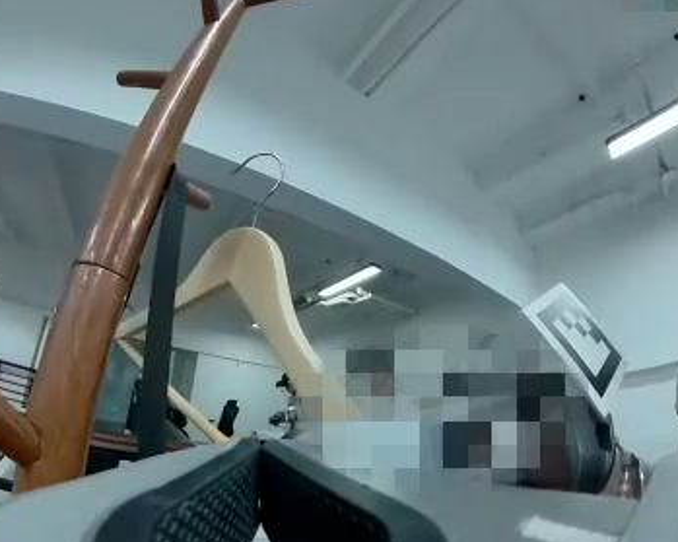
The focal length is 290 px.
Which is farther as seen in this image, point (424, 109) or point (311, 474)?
point (424, 109)

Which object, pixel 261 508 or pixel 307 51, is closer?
pixel 261 508

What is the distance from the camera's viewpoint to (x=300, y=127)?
1632mm

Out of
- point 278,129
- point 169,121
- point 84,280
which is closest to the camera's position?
point 84,280

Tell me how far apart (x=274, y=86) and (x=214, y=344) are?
444.2cm

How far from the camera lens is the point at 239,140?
130.3 centimetres

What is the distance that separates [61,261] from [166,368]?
239.64 inches

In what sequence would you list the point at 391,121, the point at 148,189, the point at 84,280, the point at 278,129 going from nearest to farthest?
the point at 84,280 → the point at 148,189 → the point at 278,129 → the point at 391,121

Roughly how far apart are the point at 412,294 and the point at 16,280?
6928 mm

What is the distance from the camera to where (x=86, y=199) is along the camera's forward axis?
2887mm

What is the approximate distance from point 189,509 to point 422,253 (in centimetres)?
194.6

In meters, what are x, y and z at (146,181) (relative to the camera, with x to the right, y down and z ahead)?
(-0.106, -0.055, 0.141)

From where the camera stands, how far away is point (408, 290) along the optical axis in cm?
434.1

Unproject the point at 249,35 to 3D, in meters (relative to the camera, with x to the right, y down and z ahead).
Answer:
(-0.517, -1.681, 1.733)

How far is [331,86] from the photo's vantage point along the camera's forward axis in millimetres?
2041

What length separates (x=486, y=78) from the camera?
2162 millimetres

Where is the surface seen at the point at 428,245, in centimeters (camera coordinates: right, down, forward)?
(57.3, -16.3, 193.5)

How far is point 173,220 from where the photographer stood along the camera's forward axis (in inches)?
6.42

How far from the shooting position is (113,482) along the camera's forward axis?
5.1cm

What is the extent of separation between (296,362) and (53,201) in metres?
4.718

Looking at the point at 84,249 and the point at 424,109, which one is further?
the point at 424,109

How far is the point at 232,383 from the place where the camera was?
15.733ft

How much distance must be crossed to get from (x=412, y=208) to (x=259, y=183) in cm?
107.6
